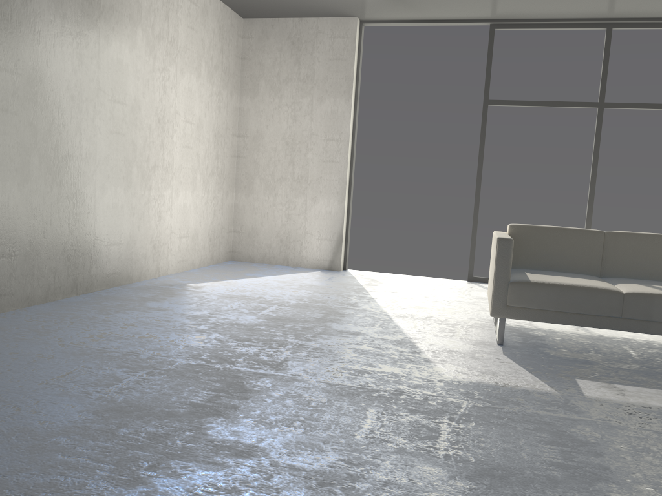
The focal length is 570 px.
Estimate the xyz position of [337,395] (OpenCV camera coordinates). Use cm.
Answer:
(2, 57, 220)

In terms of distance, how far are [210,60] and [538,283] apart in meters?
3.65

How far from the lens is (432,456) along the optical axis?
173 cm

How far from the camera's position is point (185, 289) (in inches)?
167

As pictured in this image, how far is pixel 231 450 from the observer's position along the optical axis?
5.51 feet

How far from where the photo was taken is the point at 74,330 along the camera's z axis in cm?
289

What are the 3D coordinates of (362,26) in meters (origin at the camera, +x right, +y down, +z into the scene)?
(0.31, -2.19, 5.68)

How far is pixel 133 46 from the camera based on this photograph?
4103 millimetres

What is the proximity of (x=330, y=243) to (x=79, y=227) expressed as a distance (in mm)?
2660

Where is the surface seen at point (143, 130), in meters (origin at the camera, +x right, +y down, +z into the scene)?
(-1.41, -0.88, 4.31)

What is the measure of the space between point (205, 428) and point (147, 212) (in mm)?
2964

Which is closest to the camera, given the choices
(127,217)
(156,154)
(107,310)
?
(107,310)

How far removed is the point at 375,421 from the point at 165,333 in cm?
141

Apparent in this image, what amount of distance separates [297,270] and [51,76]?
293cm

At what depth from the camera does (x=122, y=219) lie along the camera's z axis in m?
4.15

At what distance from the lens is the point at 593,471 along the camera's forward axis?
5.56 feet

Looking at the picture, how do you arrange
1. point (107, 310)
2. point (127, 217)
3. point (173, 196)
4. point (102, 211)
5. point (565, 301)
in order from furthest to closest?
point (173, 196) > point (127, 217) > point (102, 211) > point (107, 310) > point (565, 301)

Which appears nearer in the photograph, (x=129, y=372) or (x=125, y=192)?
(x=129, y=372)

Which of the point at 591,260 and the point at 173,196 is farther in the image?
the point at 173,196

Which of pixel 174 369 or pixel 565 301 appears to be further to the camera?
pixel 565 301

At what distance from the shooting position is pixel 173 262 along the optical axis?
16.1ft

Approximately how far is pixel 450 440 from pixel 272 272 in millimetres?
3713

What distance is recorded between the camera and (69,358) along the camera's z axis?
7.98 ft
